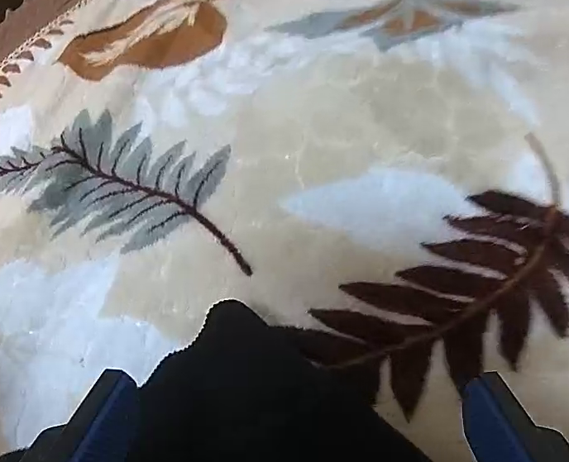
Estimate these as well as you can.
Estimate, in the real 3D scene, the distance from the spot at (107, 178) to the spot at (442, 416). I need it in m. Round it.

0.18 m

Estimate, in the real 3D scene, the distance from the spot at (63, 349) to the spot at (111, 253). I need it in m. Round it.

0.05 m

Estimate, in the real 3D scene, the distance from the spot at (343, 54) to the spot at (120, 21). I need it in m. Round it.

0.22 m

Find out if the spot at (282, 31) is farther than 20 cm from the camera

yes

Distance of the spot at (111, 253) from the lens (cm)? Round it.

20 cm

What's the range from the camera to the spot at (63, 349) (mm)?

185 mm

